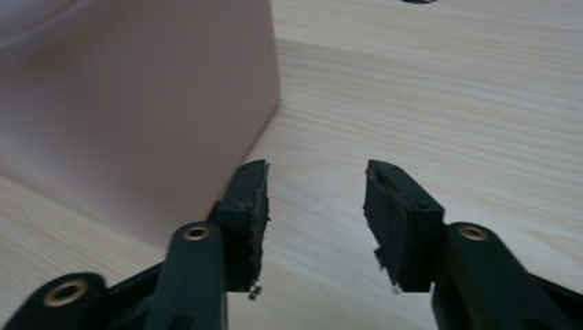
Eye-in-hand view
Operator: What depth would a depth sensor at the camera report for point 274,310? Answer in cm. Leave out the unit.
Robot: 14.7
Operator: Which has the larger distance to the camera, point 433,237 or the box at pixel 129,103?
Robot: box at pixel 129,103
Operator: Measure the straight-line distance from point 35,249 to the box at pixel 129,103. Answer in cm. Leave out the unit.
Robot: 13.5
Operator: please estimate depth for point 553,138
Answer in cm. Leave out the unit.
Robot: 19.5
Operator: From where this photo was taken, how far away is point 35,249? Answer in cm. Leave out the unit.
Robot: 17.6
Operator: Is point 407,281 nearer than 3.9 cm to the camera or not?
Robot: no
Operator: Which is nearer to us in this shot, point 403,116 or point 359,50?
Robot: point 403,116
